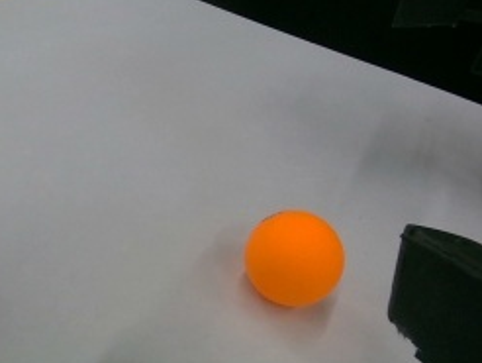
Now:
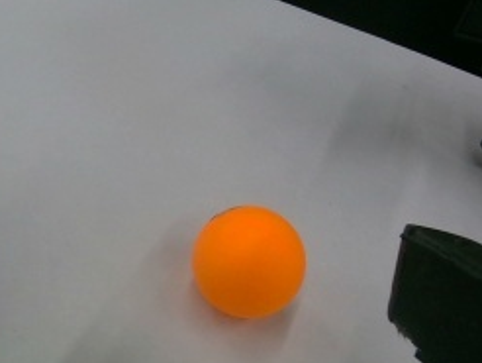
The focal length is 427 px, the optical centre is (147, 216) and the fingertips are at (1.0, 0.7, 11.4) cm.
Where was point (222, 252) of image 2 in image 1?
[271, 249]
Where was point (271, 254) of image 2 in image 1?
[314, 251]
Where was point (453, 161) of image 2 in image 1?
[474, 185]
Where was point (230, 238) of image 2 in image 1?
[278, 237]
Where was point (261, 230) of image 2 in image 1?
[305, 231]
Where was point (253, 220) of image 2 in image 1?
[298, 222]
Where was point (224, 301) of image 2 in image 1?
[273, 291]
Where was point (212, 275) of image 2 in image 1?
[262, 269]
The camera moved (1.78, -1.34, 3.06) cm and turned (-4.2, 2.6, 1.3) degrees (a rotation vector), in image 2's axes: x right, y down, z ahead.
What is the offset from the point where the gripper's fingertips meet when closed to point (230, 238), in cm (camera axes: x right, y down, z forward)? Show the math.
Same point in image 1: (278, 237)
Lens distortion: small
Corrected for the turn = (278, 237) rotated by (4.2, -2.6, -1.3) degrees = (257, 203)
Parallax in y = 203 - 238 = -35 px
Pixels from centre = 203 - 216 = -13 px
Depth = (focal length * move down - pixels from centre * move ahead) / parallax = (427 * (-1.34) - (-13) * 3.06) / (-35) = (-572.18 - (-39.78)) / (-35) = -532.4 / (-35) = 15.2 cm
Right of the camera = (x - centre x) * depth / focal length = (230 - 147) * 15.2 / 427 = 3.0 cm
Down from the camera = (y - centre y) * depth / focal length = (238 - 216) * 15.2 / 427 = 0.8 cm
Offset = (right, down, depth) - fingertips = (3.0, 0.8, 15.2) - (1.0, 0.7, 11.4) = (2.0, 0.1, 3.8) cm
Between the fingers? no
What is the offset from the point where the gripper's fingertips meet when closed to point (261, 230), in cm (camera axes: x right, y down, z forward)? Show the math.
Same point in image 1: (305, 231)
Lens distortion: small
Corrected for the turn = (305, 231) rotated by (4.2, -2.6, -1.3) degrees = (283, 196)
Parallax in y = 196 - 230 = -34 px
Pixels from centre = 196 - 216 = -20 px
Depth = (focal length * move down - pixels from centre * move ahead) / parallax = (427 * (-1.34) - (-20) * 3.06) / (-34) = (-572.18 - (-61.2)) / (-34) = -510.98 / (-34) = 15.0 cm
Right of the camera = (x - centre x) * depth / focal length = (261 - 147) * 15.0 / 427 = 4.0 cm
Down from the camera = (y - centre y) * depth / focal length = (230 - 216) * 15.0 / 427 = 0.5 cm
Offset = (right, down, depth) - fingertips = (4.0, 0.5, 15.0) - (1.0, 0.7, 11.4) = (3.0, -0.2, 3.6) cm
Between the fingers? no
